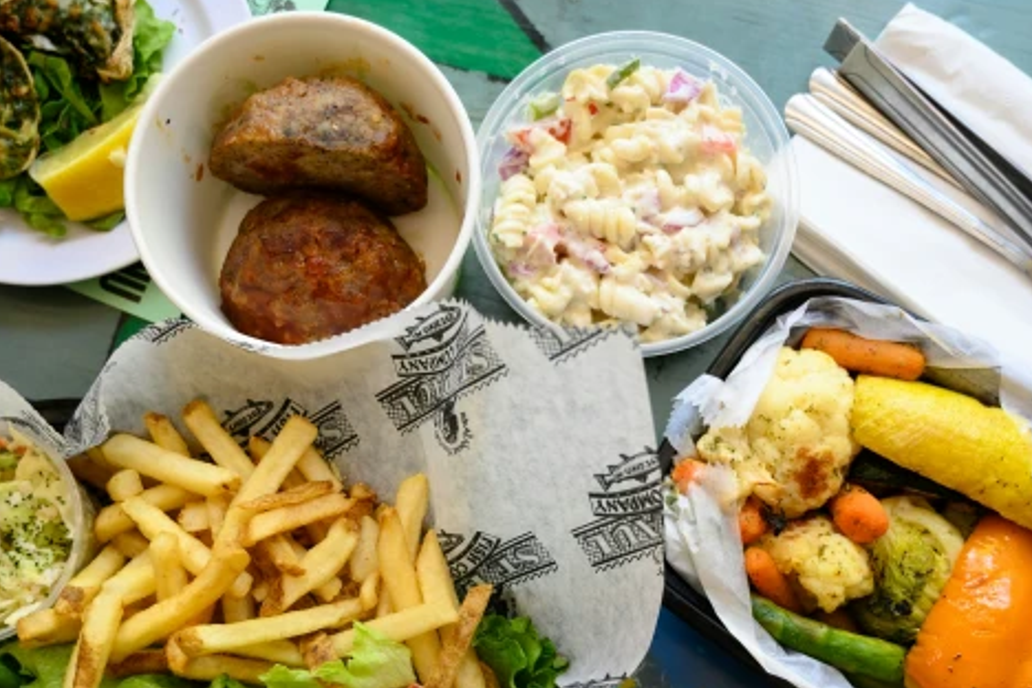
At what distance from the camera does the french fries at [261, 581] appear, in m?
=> I'd estimate 0.506 m.
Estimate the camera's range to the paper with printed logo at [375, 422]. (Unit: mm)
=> Its depth is about 522 mm.
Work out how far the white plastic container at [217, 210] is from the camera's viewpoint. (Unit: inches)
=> Maybe 21.7 in.
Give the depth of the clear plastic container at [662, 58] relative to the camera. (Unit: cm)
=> Approximately 59.2 cm.
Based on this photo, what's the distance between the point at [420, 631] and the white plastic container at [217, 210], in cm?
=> Looks like 18.2 cm.
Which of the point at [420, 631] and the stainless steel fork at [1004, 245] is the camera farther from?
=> Looks like the stainless steel fork at [1004, 245].
